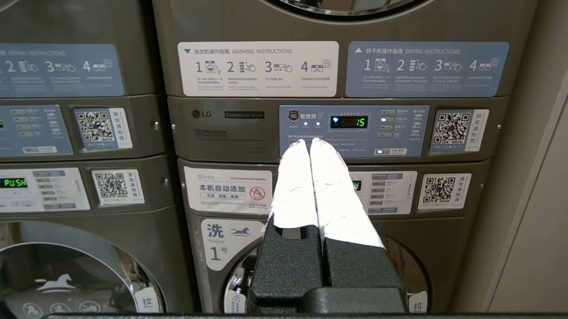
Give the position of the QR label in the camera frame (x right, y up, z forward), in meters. (-0.371, -0.048, 0.632)
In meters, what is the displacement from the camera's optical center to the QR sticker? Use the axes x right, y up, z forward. (0.320, 0.073, 0.554)
